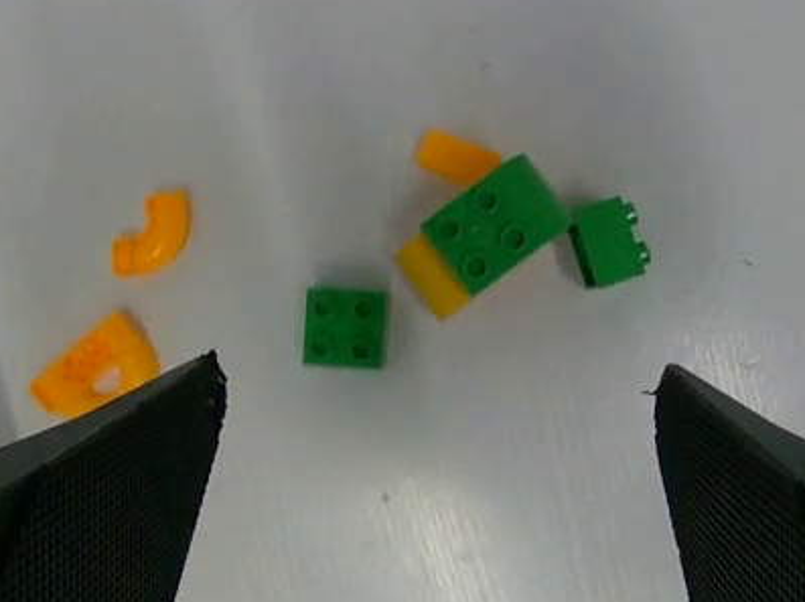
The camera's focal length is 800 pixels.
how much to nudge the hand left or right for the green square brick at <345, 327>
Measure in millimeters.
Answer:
42 millimeters to the left
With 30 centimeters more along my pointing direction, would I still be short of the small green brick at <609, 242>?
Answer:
no
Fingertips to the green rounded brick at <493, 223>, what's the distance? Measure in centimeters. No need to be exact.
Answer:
around 13 centimeters
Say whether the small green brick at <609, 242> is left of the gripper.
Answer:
no
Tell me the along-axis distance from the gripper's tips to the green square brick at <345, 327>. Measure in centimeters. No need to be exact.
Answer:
around 10 centimeters
